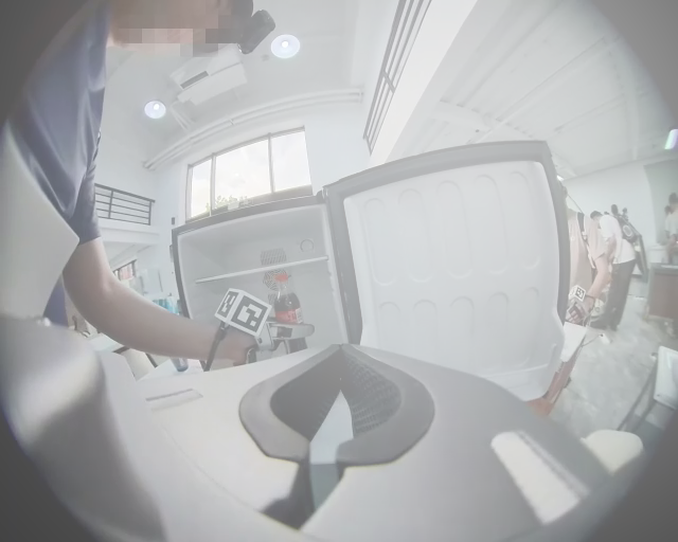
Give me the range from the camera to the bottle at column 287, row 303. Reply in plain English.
The bottle at column 287, row 303 is at a depth of 0.349 meters.

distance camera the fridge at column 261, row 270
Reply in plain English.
The estimated depth of the fridge at column 261, row 270 from the camera is 0.362 meters.

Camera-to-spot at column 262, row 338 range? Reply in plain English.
The spot at column 262, row 338 appears at a camera distance of 0.271 meters.

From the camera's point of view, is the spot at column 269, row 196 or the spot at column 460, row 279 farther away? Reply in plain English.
Between the spot at column 460, row 279 and the spot at column 269, row 196, the more distant from the lens is the spot at column 269, row 196.

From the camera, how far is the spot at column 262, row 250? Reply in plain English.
The spot at column 262, row 250 is at a depth of 0.515 meters.

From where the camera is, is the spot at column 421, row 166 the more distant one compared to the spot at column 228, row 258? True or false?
False.

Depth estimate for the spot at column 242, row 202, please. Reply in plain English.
From where the picture was taken, the spot at column 242, row 202 is about 3.237 meters away.

